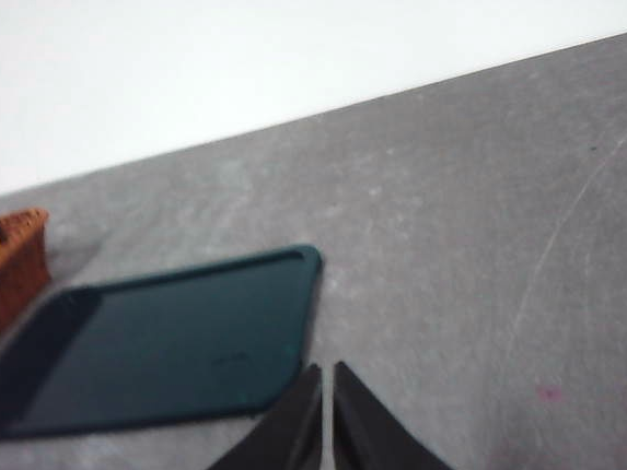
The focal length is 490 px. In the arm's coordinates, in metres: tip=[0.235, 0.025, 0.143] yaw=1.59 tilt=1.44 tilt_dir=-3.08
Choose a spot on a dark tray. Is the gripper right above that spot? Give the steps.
Dark tray: at (164, 340)
Spot straight below the gripper: below the picture
Offset right in the picture ≈ -0.159 m
Offset up in the picture ≈ 0.196 m
Picture right, in the arm's axes = (cos(yaw), sin(yaw)) = (cos(1.59), sin(1.59)) = (-0.019, 1.000)
Picture up, in the arm's axes = (-sin(yaw), cos(yaw)) = (-1.000, -0.019)
Move = offset right · picture right + offset up · picture up = -0.159 · (-0.019, 1.000) + 0.196 · (-1.000, -0.019) = (-0.193, -0.163) m
New position = tip + move = (0.235, 0.025) + (-0.193, -0.163) = (0.042, -0.138) m
Length of the move = √((-0.193)² + (-0.163)²) = 0.253 m
Lined up (within 0.02 m)? 0.253 ≥ 0.02, so no
